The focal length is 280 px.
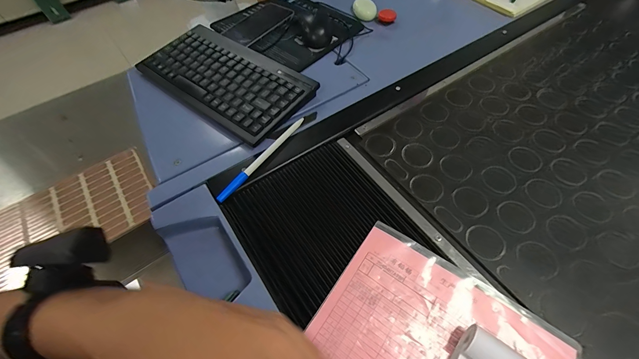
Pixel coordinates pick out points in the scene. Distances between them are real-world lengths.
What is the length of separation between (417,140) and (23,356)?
1.469 feet

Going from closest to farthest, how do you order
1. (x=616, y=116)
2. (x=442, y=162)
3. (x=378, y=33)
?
(x=442, y=162)
(x=616, y=116)
(x=378, y=33)

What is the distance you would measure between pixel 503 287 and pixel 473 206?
95 mm

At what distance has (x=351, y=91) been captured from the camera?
1.537 feet

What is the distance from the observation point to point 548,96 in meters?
0.452

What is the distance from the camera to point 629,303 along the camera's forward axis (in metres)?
0.283

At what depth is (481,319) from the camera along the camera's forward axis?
271 mm

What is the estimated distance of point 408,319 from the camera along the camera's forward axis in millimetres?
275

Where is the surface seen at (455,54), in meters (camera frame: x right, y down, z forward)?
(0.247, -0.229, 0.519)

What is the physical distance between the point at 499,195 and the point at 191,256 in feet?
1.282

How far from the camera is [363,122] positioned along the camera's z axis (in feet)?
1.406

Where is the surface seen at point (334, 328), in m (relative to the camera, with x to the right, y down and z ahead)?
(0.014, 0.142, 0.272)

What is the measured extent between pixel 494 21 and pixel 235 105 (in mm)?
553

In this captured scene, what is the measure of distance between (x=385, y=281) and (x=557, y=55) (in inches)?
20.90

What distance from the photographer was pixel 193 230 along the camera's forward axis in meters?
0.352

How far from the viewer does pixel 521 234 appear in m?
0.327

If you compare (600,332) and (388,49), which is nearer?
(600,332)

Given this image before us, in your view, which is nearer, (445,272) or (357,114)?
(445,272)

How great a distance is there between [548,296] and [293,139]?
344mm

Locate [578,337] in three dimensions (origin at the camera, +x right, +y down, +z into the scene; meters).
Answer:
(0.243, 0.149, 0.267)

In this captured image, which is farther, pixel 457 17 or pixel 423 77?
pixel 457 17

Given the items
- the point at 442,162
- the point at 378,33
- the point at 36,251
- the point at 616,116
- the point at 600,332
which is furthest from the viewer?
the point at 378,33

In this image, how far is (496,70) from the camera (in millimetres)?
489
